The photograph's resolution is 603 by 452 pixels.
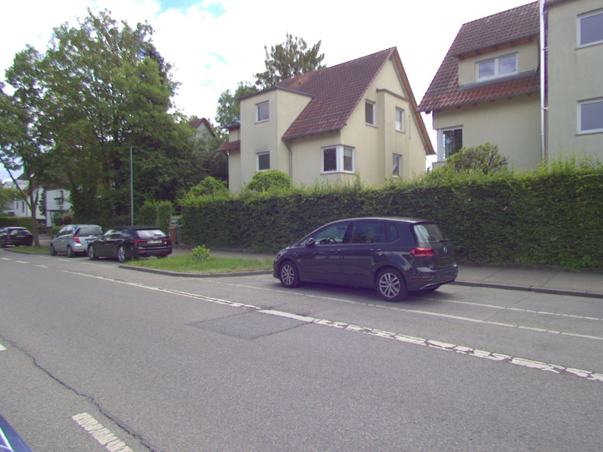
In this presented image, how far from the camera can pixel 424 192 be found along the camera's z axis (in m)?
12.4

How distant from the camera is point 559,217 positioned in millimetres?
9979

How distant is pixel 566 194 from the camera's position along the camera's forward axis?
9.83 m

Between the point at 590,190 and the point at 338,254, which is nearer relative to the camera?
the point at 338,254

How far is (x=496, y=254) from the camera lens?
11073mm

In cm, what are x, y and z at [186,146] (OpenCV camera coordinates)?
(-827, -558, 2976)

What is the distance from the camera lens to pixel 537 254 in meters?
10.6

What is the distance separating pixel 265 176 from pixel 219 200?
2454 mm

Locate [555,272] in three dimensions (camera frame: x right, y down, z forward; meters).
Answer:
(6.30, 1.11, 9.90)

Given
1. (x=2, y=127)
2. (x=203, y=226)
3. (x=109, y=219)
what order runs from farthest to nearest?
1. (x=109, y=219)
2. (x=2, y=127)
3. (x=203, y=226)

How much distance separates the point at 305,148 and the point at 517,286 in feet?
50.4

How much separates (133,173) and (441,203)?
69.6ft

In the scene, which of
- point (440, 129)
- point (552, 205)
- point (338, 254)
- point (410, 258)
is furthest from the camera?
point (440, 129)

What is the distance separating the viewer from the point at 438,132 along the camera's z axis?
1731 cm

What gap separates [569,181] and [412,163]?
17.2 metres

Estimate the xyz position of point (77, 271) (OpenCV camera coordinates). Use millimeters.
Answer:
(-7515, 1478, 14008)

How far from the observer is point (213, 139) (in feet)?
98.5

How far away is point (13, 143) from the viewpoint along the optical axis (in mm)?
22913

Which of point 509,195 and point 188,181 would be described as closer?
point 509,195

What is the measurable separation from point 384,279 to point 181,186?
23.8 m

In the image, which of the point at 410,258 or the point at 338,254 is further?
the point at 338,254

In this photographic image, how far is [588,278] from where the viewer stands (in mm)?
8795

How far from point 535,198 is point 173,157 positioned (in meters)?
23.6
